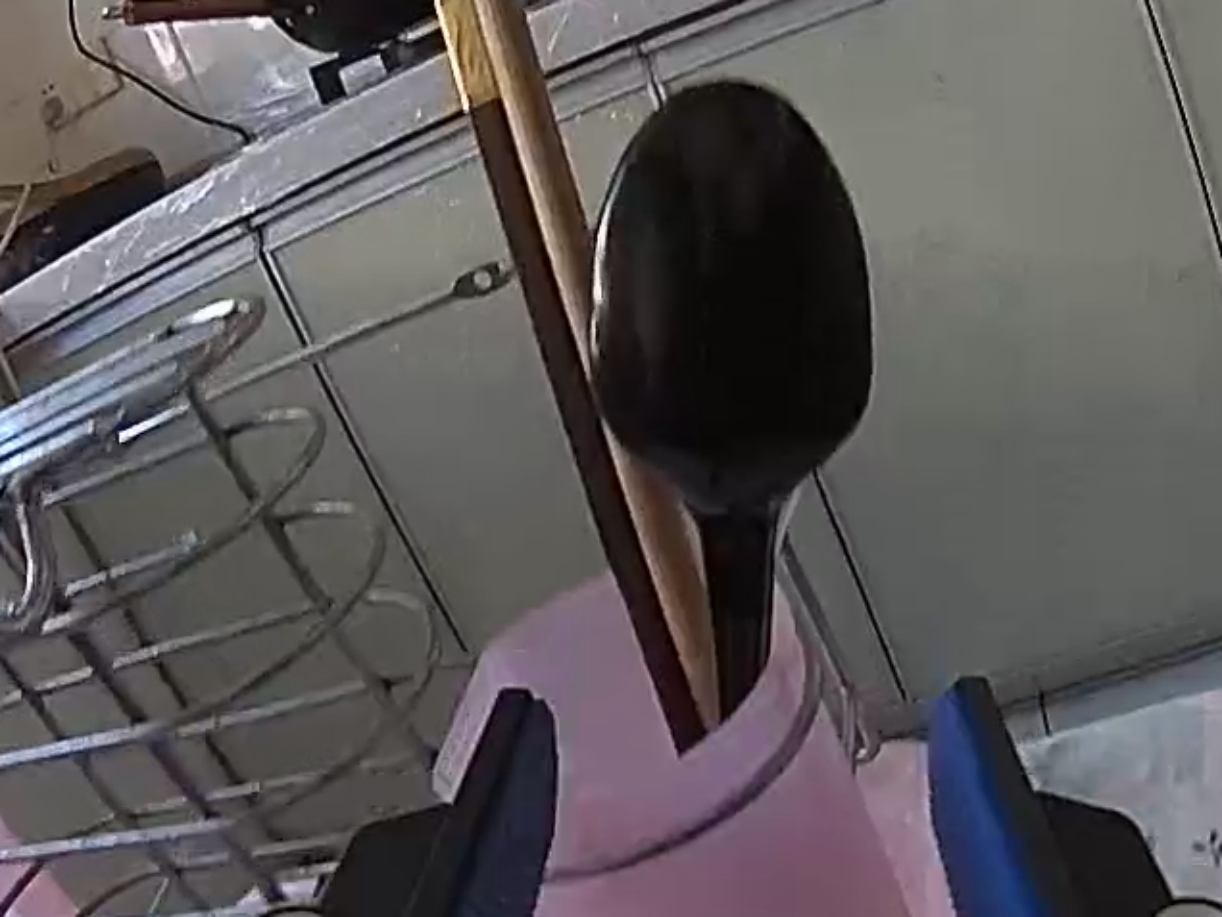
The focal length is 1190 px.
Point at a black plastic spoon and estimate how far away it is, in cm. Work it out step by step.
Pixel: (733, 323)
Endpoints: (598, 399), (867, 399)
Size in the image = 867 - 598 = 269 px
Physical size ≈ 3.4 cm
Distance = focal length * physical size / size in the image = 1190 * 3.4 / 269 = 15.0 cm
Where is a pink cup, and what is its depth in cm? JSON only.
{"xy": [721, 889], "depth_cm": 16.3}
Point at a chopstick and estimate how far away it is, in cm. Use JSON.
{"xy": [454, 20], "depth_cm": 19.7}
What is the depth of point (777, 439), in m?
0.146
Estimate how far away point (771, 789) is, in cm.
16.2
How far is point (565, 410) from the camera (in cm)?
19.9
